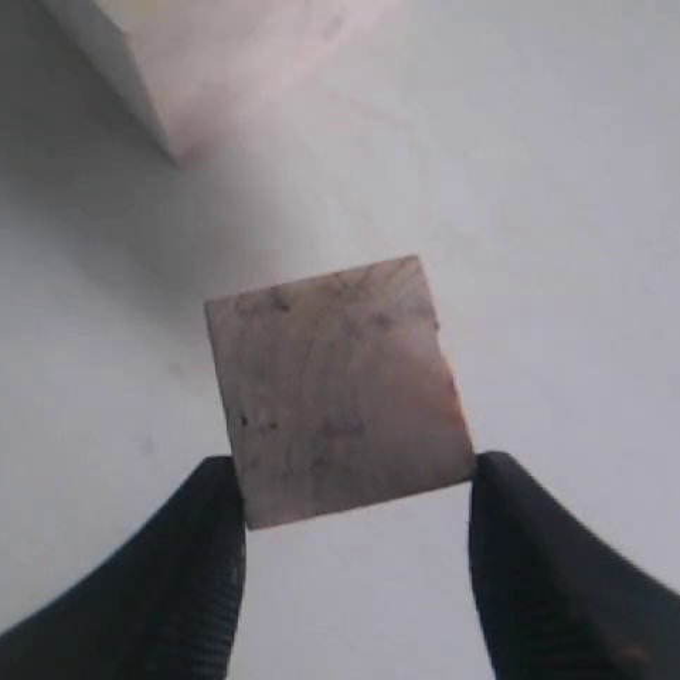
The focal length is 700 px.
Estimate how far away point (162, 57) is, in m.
0.113
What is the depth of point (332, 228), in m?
0.183
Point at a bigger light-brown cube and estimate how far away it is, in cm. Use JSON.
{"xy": [342, 404], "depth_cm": 10.8}
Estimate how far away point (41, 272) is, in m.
0.173
